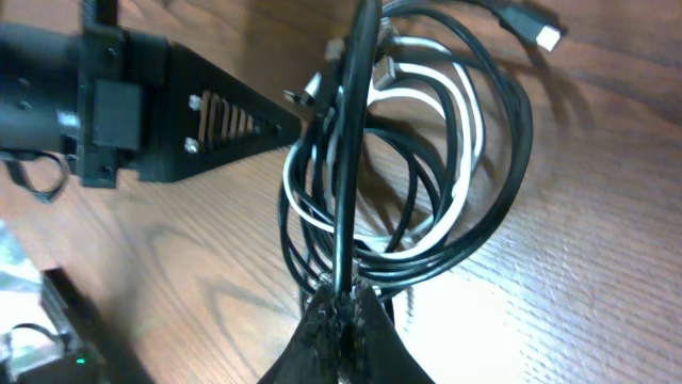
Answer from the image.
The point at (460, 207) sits seventeen centimetres from the camera.
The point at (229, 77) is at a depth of seventeen centimetres.
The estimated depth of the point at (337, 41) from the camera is twenty-two centimetres.
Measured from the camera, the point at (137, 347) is forty centimetres away.
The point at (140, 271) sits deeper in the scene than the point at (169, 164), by twenty-two centimetres.
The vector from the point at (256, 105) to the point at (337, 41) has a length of eight centimetres.
